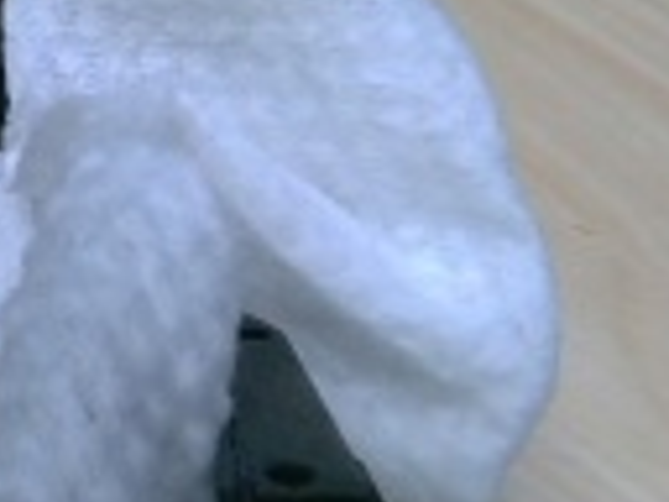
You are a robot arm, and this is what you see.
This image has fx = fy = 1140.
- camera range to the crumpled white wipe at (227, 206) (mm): 92
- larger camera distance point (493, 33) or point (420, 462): point (493, 33)
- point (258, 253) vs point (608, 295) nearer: point (258, 253)
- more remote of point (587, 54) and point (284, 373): point (587, 54)
